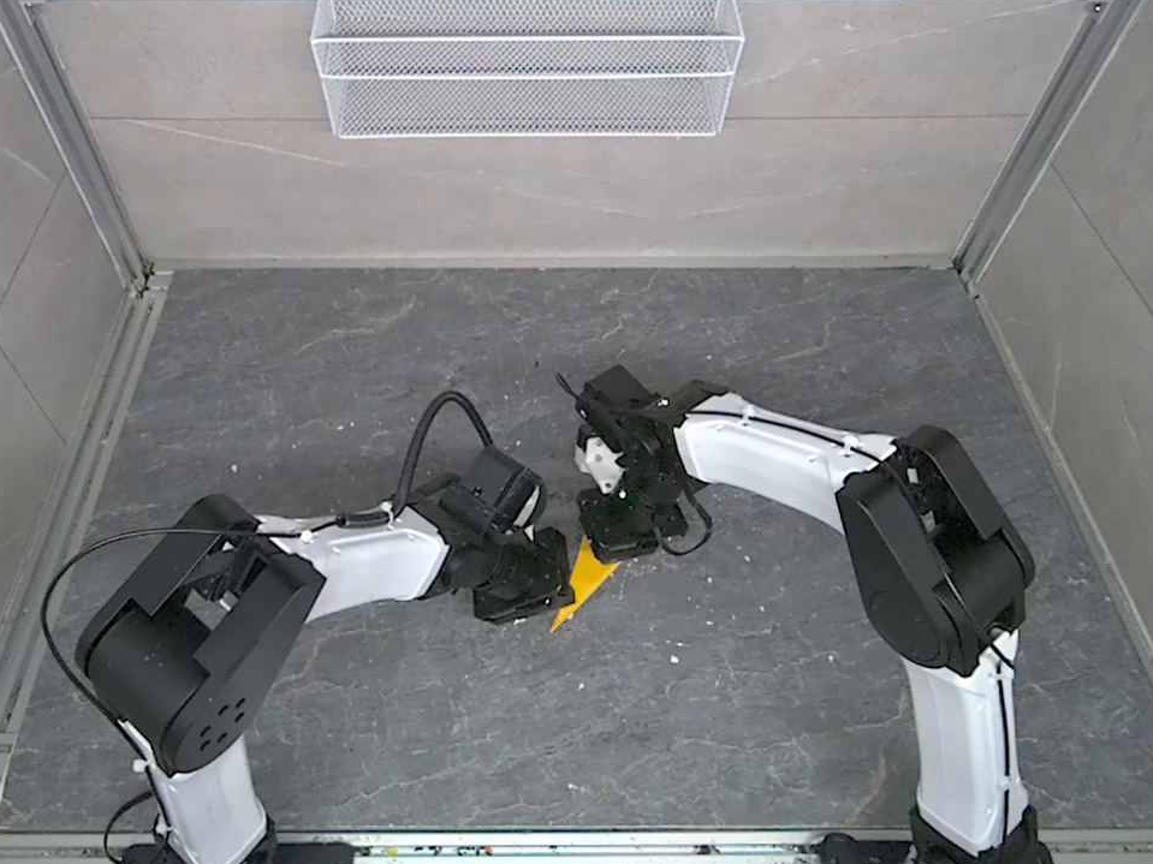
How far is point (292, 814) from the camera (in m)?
0.792
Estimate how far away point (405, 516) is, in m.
0.671
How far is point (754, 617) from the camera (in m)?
0.911
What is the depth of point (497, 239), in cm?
125.1
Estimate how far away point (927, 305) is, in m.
1.198
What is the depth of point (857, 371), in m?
1.120
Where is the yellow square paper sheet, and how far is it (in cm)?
(590, 573), 93.7 cm
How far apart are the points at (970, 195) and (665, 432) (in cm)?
74.3
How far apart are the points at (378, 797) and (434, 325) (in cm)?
57.5
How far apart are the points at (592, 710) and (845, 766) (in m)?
0.240
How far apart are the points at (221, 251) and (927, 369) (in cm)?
97.7
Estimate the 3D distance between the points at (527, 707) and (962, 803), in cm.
38.3
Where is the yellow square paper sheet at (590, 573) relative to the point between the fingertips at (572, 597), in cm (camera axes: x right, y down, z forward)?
2.1, -1.7, 2.9
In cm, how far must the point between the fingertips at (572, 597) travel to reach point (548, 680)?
8.5
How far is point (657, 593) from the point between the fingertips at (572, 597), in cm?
9.2
